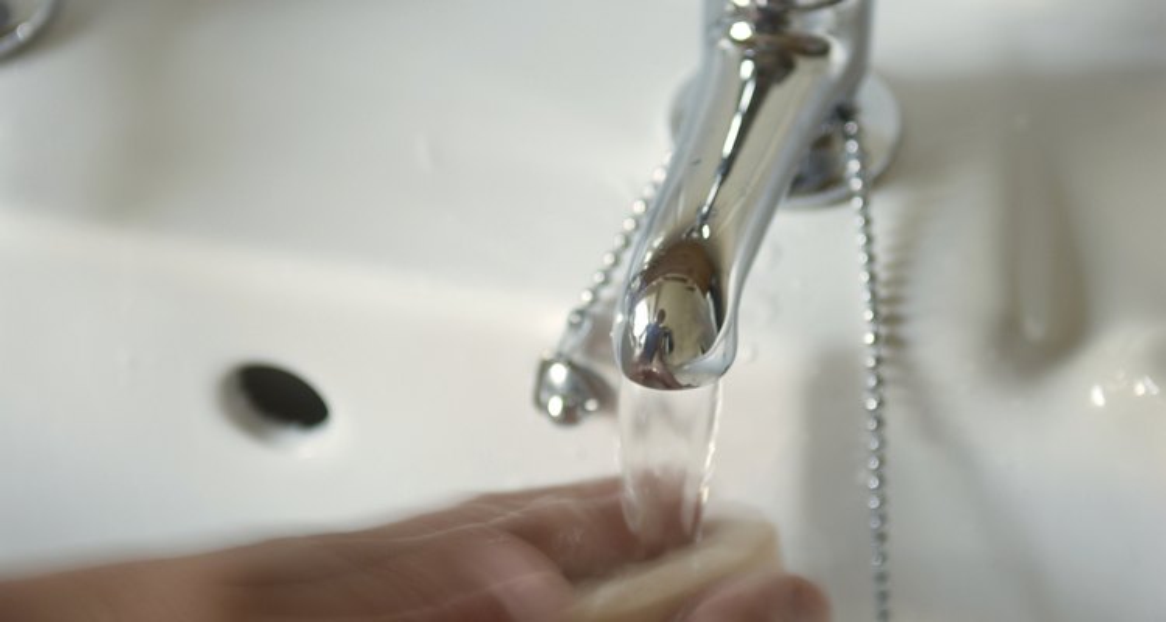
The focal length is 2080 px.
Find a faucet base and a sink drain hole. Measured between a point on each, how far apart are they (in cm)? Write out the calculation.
Faucet base: pixel (830, 145), depth ≈ 47.5 cm
Sink drain hole: pixel (280, 397), depth ≈ 51.2 cm
Difference in the image plane ≈ 14.3 cm
Depth difference = 51.2 − 47.5 = 3.7 cm
Distance = √(difference in the image plane² + depth difference²) = √(14.3² + 3.7²) = 14.8 cm
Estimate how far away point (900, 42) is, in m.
0.50
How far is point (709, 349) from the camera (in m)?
0.39
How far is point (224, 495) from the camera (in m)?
0.51
